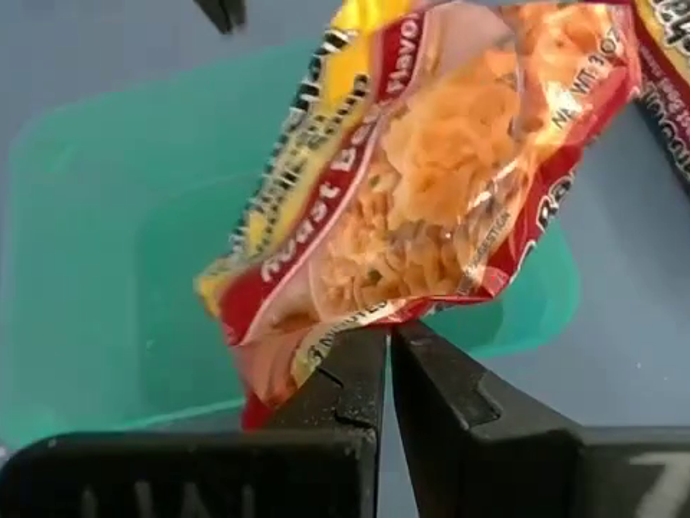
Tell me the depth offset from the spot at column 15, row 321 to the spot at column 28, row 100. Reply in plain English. 48mm more distance.
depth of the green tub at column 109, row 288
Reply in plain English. I'd say 229mm.
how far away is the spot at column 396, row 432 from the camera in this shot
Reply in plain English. About 189mm from the camera.
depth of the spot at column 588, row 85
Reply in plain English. It's about 97mm away.
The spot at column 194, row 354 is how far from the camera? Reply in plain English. 211mm or so.
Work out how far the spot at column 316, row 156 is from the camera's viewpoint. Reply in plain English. The camera is 119mm from the spot at column 316, row 156.
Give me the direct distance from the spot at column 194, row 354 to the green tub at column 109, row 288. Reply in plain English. I get 58mm.
